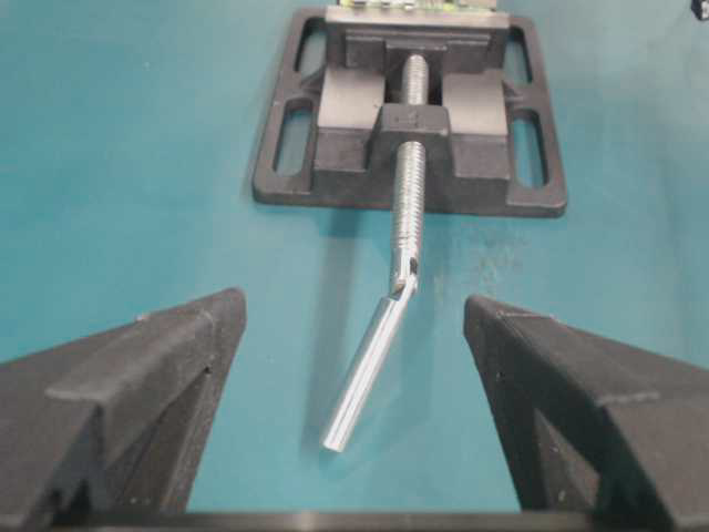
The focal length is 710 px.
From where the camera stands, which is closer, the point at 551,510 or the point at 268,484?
the point at 551,510

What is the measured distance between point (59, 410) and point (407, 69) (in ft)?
1.091

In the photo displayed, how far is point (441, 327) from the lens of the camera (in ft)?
1.059

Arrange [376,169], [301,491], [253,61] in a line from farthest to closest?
[253,61] → [376,169] → [301,491]

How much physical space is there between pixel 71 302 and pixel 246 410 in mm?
105

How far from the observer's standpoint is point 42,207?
37.5 cm

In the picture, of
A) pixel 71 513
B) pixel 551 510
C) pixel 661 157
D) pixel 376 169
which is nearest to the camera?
pixel 71 513

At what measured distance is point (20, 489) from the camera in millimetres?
87

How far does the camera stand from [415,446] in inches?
11.21

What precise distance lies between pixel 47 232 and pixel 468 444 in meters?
0.235

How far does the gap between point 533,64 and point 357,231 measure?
183mm

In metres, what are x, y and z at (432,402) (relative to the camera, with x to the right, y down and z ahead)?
(0.038, 0.060, 0.298)

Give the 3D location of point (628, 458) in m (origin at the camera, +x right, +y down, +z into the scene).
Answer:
(0.037, 0.025, 0.090)

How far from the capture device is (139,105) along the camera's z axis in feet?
1.423

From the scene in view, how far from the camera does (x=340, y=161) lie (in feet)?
1.179

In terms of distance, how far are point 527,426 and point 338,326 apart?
19.2 centimetres

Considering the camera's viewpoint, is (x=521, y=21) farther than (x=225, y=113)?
Yes

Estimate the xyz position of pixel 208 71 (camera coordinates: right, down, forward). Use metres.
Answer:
(-0.087, -0.124, 0.459)

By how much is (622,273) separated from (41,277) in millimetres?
284

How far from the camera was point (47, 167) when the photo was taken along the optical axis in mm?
395

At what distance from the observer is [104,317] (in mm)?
327

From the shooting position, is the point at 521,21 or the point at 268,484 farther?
the point at 521,21

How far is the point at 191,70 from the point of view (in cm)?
46.0
